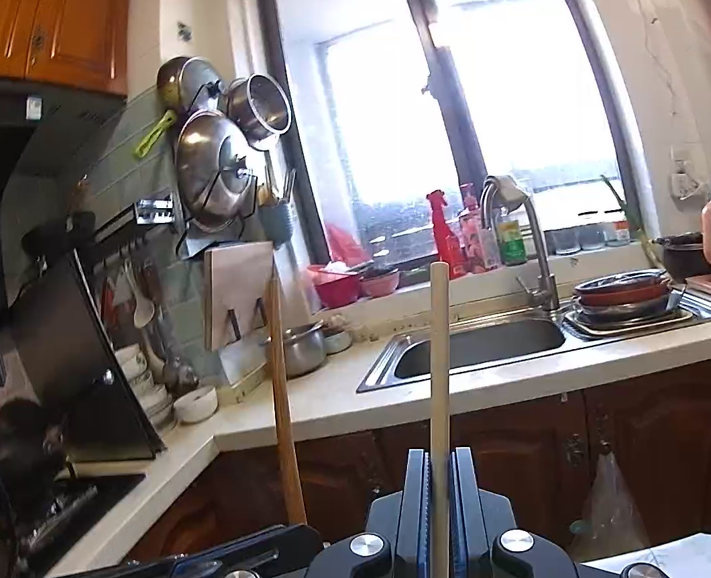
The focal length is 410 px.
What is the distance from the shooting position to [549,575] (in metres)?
0.053

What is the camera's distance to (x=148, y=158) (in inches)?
57.72

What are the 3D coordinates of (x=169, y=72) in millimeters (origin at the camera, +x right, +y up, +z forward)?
(-823, 948, 1456)

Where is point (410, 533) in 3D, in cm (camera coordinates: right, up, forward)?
(1.1, -5.2, 7.7)

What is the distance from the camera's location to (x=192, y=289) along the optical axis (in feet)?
4.733

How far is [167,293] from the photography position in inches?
57.51

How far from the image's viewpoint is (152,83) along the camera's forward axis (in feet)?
4.858

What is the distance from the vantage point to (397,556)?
70 millimetres

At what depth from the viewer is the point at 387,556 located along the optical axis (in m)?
0.069

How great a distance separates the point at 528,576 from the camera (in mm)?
56

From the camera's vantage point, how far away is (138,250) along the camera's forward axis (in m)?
1.481

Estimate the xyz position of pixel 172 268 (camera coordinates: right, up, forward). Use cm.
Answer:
(-69.8, 10.1, 145.9)
